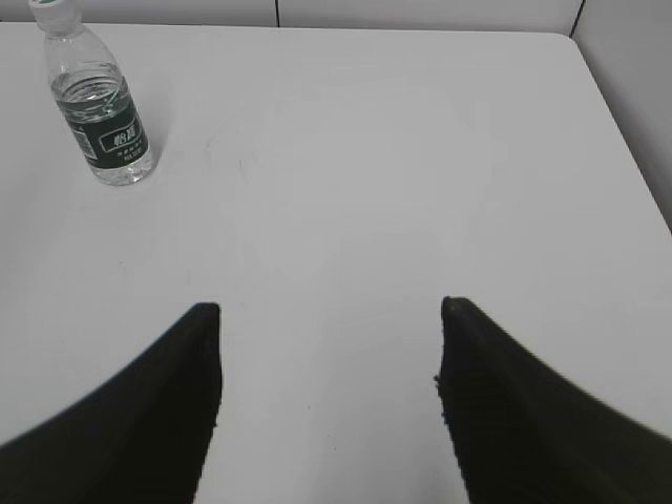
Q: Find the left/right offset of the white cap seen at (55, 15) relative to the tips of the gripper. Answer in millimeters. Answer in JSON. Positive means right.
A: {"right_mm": -194}
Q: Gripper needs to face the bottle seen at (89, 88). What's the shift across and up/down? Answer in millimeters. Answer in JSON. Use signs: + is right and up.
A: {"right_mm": -184, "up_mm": 8}
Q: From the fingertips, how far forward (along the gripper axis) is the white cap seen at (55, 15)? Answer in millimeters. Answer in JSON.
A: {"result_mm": 311}
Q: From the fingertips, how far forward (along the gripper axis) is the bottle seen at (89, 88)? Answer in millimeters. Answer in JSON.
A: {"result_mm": 321}
